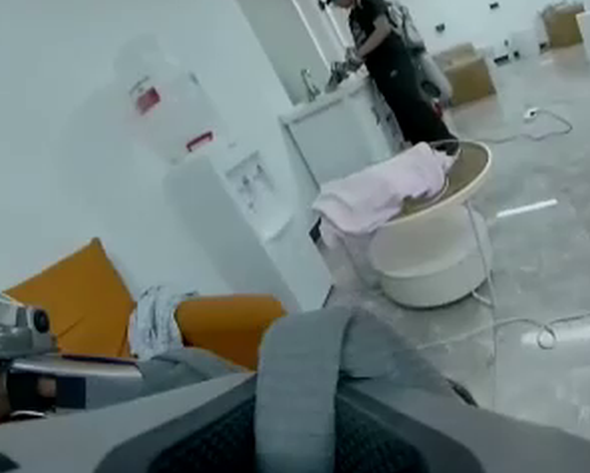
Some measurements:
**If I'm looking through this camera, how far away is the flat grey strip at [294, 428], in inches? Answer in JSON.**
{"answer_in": 3.4}

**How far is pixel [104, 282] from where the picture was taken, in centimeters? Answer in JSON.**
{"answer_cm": 76.2}

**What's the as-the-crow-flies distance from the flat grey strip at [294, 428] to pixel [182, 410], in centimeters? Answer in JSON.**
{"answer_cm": 3.5}

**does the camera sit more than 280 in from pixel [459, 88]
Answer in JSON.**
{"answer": false}

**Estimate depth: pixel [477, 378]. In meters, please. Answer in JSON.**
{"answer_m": 0.710}

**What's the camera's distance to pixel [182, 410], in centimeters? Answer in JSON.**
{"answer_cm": 7.4}

